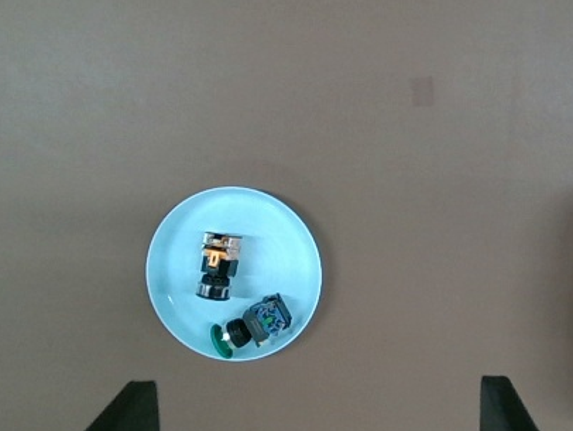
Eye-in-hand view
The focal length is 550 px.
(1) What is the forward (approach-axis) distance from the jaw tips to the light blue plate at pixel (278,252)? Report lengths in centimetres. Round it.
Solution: The gripper's remaining advance to be level with the light blue plate at pixel (278,252) is 41 centimetres.
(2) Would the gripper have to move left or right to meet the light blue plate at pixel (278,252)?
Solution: In the photo, the light blue plate at pixel (278,252) is found to the left of the gripper.
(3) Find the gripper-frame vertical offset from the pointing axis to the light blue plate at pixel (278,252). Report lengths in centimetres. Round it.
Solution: The up/down offset of the light blue plate at pixel (278,252) from the tool axis, in the gripper's own frame, is 5 centimetres down.
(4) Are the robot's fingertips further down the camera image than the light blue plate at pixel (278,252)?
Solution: Yes.
